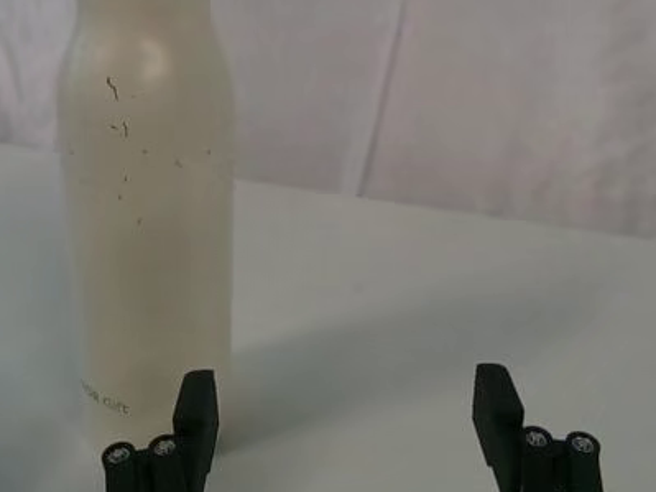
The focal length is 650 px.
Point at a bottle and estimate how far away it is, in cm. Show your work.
Pixel: (145, 117)
Edges: (63, 178), (230, 178)
Span in pixels = 230 - 63 = 167 px
True span ≈ 6.1 cm
Depth = focal length × true span / span in pixels = 650 × 6.1 / 167 = 23.7 cm
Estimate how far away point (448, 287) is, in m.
0.44
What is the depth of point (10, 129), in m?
0.70
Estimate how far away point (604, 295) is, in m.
0.44
